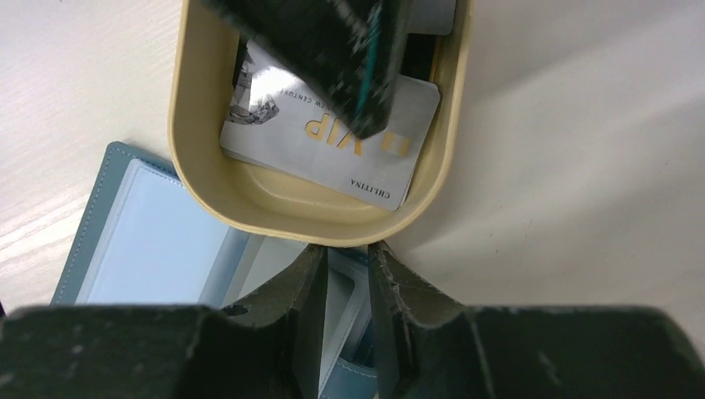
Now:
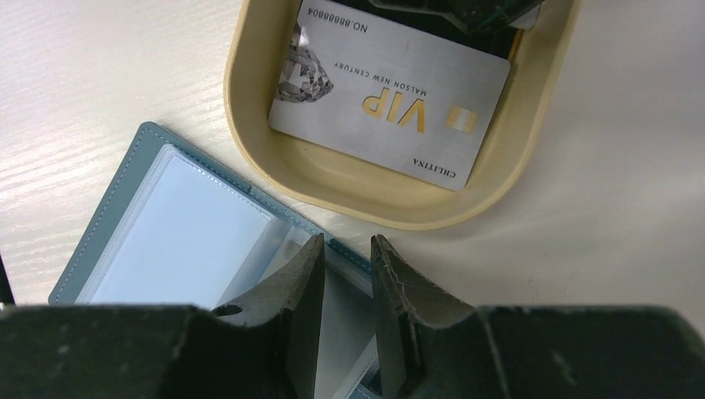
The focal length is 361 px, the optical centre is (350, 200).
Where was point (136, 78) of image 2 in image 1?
[100, 104]
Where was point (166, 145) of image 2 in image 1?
[133, 159]
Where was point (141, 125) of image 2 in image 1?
[109, 145]
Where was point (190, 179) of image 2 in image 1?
[158, 187]
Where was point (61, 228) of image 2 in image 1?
[48, 253]
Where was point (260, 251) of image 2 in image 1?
[231, 244]
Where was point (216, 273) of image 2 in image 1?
[193, 271]
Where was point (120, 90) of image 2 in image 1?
[86, 117]
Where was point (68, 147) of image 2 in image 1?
[46, 177]
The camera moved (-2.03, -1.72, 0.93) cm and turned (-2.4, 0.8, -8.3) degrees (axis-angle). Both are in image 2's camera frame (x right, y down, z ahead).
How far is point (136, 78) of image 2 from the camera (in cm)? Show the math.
Same point in image 1: (100, 104)
Lens distortion: small
With the camera's turn undone = (100, 104) rotated by (2.4, -0.8, 8.3) degrees = (107, 50)
Shift in x = 107 - 136 = -29 px
Pixels from centre = 107 - 350 = -243 px
Depth = (focal length * move right - pixels from centre * move ahead) / shift = (361 * (-2.03) - (-243) * 0.93) / (-29) = (-732.83 - (-225.99)) / (-29) = -506.84 / (-29) = 17.5 cm
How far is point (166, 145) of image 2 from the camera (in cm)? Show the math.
Same point in image 1: (133, 159)
Lens distortion: small
With the camera's turn undone = (133, 159) rotated by (2.4, -0.8, 8.3) degrees = (134, 111)
Shift in y = 111 - 145 = -34 px
Pixels from centre = 111 - 200 = -89 px
Depth = (focal length * move down - pixels from centre * move ahead) / shift = (361 * (-1.72) - (-89) * 0.93) / (-34) = (-620.92 - (-82.77)) / (-34) = -538.15 / (-34) = 15.8 cm
